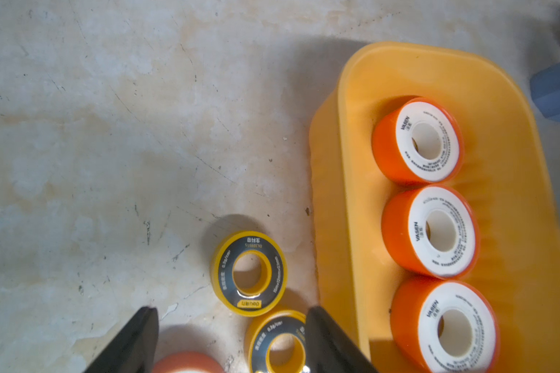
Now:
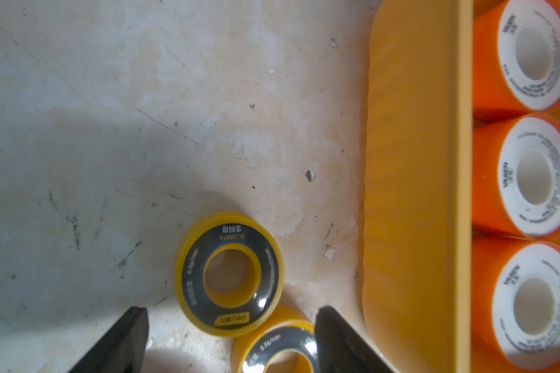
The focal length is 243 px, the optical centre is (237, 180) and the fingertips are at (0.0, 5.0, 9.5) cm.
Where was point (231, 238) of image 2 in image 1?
[253, 246]
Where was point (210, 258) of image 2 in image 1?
[238, 257]
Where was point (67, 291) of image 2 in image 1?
[137, 272]
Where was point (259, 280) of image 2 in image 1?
[269, 278]
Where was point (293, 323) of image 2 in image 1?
[292, 314]
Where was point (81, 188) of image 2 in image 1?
[155, 203]
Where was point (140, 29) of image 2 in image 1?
[203, 107]
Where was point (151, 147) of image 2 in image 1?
[202, 181]
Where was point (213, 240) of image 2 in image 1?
[241, 246]
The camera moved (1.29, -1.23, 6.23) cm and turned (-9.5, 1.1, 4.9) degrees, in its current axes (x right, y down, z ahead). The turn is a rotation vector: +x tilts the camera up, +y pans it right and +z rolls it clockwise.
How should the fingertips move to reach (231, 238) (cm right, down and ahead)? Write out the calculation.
In image 1: (253, 246)
Lens distortion: small
Without the rotation = (253, 246) rotated by (9.5, -1.1, -4.9) degrees = (252, 203)
Disparity in y = 203 − 238 = -35 px
Pixels from centre = 203 − 180 = 23 px
Depth = (focal length × move down − pixels from centre × move ahead) / disparity = (243 × (-1.23) − 23 × 6.23) / (-35) = (-298.89 − 143.29) / (-35) = -442.18 / (-35) = 12.6 cm
Right of the camera = (x − centre x) × depth / focal length = (231 − 237) × 12.6 / 243 = -0.3 cm
Down from the camera = (y − centre y) × depth / focal length = (238 − 180) × 12.6 / 243 = 3.0 cm
From the fingertips = (right, down, depth) − fingertips = (-0.3, 3.0, 12.6) − (0.0, 5.0, 9.5) = (-0.3, -2.0, 3.1) cm
Between the fingers? no
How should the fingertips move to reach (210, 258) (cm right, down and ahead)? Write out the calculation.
In image 1: (238, 257)
Lens distortion: small
Without the rotation = (238, 257) rotated by (9.5, -1.1, -4.9) degrees = (238, 214)
Disparity in y = 214 − 258 = -44 px
Pixels from centre = 214 − 180 = 34 px
Depth = (focal length × move down − pixels from centre × move ahead) / disparity = (243 × (-1.23) − 34 × 6.23) / (-44) = (-298.89 − 211.82) / (-44) = -510.71 / (-44) = 11.6 cm
Right of the camera ≈ -1.3 cm
Down from the camera ≈ 3.5 cm
From the fingertips = (right, down, depth) − fingertips = (-1.3, 3.5, 11.6) − (0.0, 5.0, 9.5) = (-1.3, -1.5, 2.1) cm
Between the fingers? no
